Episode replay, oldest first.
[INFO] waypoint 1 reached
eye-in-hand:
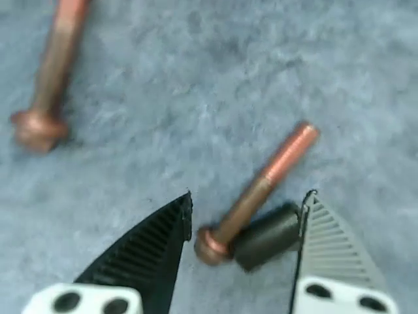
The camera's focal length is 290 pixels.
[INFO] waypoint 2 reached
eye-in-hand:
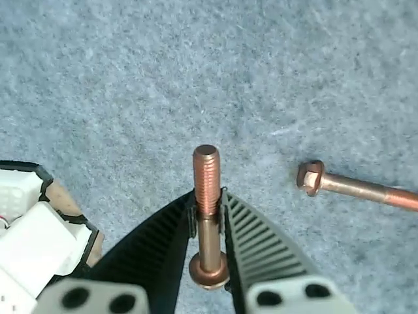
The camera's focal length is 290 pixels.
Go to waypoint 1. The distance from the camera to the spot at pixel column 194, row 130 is 0.125 m.
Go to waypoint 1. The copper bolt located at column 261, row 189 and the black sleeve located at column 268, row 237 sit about 0.022 m from each other.
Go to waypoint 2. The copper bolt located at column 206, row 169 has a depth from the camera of 0.110 m.
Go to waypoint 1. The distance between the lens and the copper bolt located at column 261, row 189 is 0.129 m.
